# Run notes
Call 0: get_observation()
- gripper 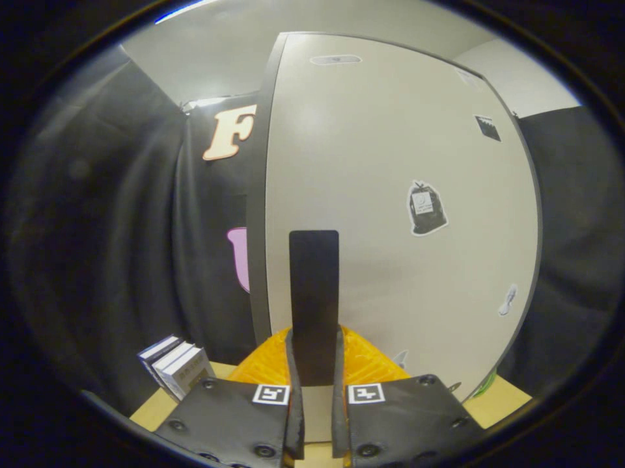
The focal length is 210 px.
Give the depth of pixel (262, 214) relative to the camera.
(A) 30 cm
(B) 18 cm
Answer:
B
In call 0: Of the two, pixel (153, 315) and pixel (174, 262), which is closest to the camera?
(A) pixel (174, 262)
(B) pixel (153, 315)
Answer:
B
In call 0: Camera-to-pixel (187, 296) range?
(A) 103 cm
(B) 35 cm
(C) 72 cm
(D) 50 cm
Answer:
C
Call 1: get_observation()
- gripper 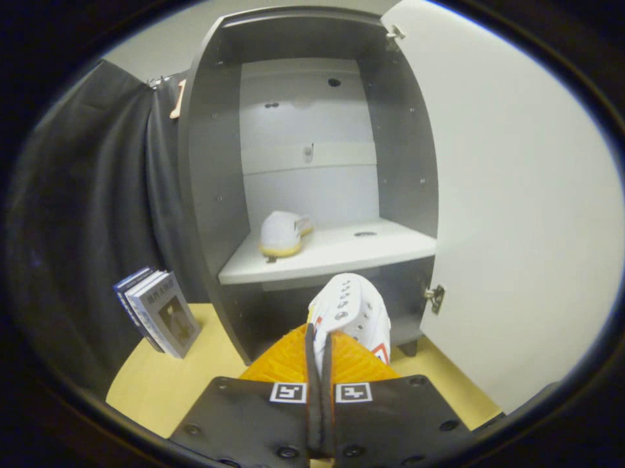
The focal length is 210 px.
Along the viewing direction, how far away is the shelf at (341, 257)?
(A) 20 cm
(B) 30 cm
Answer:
B
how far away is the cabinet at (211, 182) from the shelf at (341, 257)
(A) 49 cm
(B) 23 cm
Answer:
B
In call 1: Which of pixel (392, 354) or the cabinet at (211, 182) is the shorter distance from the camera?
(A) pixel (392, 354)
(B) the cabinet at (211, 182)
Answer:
B
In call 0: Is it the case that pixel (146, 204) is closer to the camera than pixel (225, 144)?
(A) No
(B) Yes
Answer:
B
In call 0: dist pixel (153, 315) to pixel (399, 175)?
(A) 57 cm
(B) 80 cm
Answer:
B
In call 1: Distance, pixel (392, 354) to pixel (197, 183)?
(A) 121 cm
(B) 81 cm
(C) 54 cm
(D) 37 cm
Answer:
C
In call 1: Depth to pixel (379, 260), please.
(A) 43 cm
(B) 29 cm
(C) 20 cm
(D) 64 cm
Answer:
B
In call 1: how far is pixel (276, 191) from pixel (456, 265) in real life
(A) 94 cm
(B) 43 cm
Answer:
B
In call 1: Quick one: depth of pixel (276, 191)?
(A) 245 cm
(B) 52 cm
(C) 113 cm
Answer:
B
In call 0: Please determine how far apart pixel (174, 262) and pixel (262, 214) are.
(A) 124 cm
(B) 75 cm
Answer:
B
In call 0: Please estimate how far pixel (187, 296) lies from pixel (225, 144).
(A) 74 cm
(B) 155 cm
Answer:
A
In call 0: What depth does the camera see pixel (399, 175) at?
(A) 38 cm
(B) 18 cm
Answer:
B
